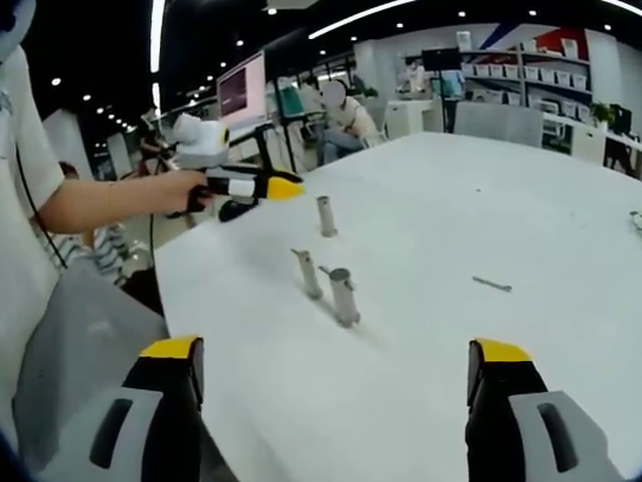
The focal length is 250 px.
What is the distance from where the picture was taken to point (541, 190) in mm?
393

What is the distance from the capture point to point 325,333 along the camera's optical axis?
0.815 ft

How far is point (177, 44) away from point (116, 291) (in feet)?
16.34

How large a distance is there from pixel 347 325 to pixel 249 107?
761 millimetres

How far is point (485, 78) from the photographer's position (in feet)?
11.05

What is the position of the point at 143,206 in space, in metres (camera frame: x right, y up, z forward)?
(-0.250, 0.046, 0.287)

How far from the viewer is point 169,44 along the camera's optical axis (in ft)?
9.04

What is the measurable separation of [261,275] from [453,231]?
0.30 meters

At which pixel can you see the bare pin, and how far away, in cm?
[326, 214], 39.2 cm

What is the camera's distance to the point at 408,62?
164.40 inches

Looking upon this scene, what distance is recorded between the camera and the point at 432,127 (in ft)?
11.00

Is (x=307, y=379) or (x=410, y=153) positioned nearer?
(x=307, y=379)

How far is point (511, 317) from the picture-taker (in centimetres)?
19.7

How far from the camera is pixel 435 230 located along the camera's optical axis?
0.36 meters

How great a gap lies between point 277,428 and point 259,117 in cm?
78.3

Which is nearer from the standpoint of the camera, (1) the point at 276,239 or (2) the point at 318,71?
(1) the point at 276,239

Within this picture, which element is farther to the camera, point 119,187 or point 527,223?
point 527,223

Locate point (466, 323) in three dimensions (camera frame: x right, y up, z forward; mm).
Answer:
(145, -85, 213)
